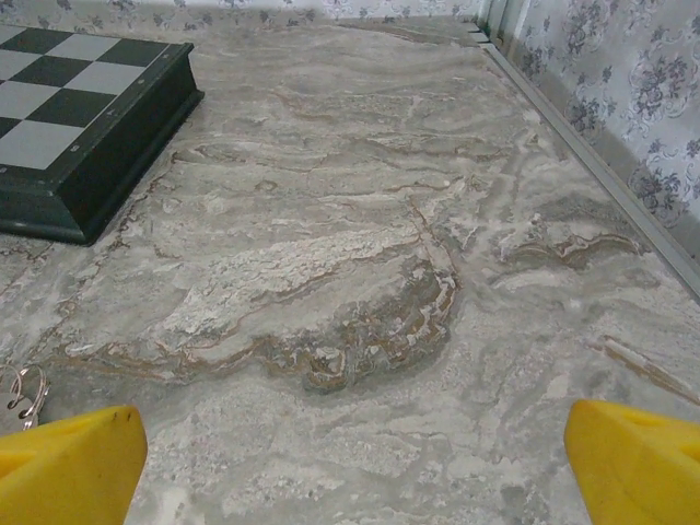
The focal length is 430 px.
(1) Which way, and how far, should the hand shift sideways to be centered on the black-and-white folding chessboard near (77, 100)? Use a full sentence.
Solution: Centering the tool tip on the black-and-white folding chessboard near (77, 100) calls for a sideways translation of 0.178 metres left.
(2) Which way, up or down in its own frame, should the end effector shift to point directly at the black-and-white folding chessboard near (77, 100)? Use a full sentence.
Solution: In the gripper frame, pointing straight at the black-and-white folding chessboard near (77, 100) requires the gripper to move up.
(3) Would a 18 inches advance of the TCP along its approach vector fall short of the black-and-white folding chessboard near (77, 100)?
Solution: no
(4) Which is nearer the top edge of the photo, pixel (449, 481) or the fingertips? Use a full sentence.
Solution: The fingertips are nearer the top of the photo than pixel (449, 481).
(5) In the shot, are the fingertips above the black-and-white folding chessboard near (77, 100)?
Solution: No.
